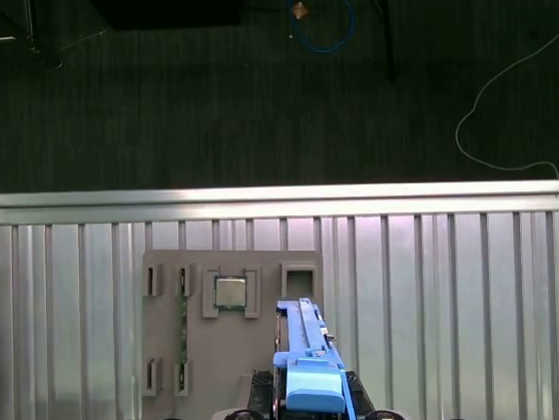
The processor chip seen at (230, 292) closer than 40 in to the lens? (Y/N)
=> Y
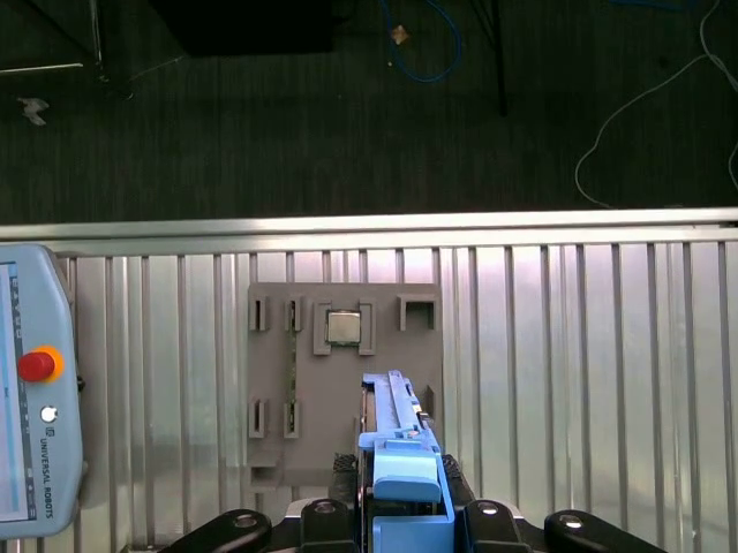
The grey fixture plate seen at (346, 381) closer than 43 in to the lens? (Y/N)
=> Y
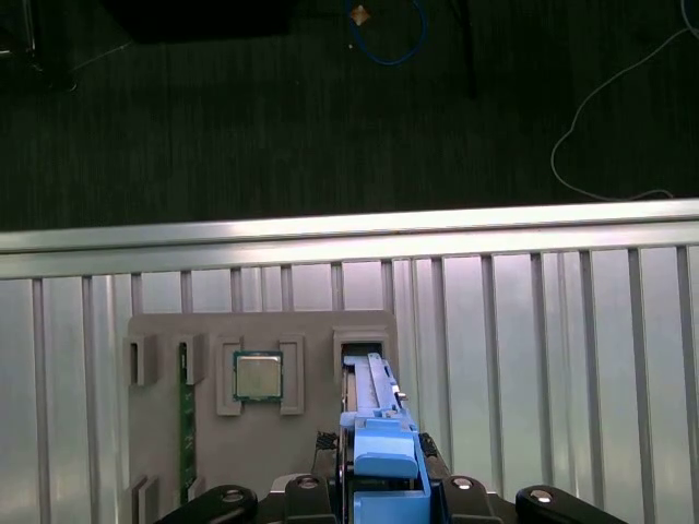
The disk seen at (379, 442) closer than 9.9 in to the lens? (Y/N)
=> Y
